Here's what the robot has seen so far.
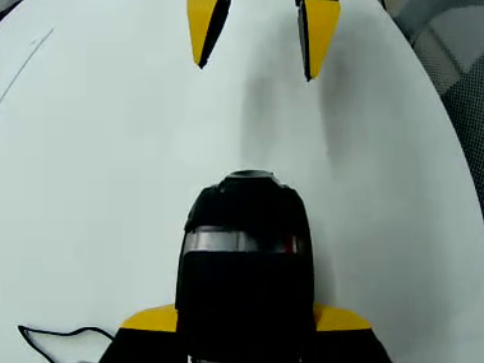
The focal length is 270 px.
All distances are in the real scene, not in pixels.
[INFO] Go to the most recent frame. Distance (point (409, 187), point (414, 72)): 6 in
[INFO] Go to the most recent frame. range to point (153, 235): 7 in
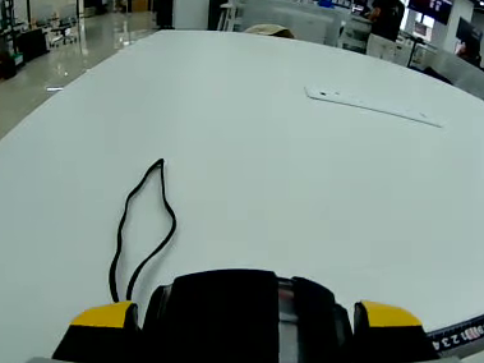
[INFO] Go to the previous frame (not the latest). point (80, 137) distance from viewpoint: 9 in
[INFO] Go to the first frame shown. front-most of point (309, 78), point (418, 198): point (309, 78)
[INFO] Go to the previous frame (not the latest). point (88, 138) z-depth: 8 in
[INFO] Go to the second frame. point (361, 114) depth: 16 in
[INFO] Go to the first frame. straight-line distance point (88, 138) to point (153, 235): 5 in
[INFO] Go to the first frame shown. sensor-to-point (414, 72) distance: 9 in
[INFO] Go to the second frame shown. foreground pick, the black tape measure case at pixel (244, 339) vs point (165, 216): the black tape measure case at pixel (244, 339)
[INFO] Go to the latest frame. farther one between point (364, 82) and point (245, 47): point (245, 47)
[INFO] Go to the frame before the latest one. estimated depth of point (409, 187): 7 in
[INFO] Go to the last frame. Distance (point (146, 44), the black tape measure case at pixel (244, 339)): 32 in
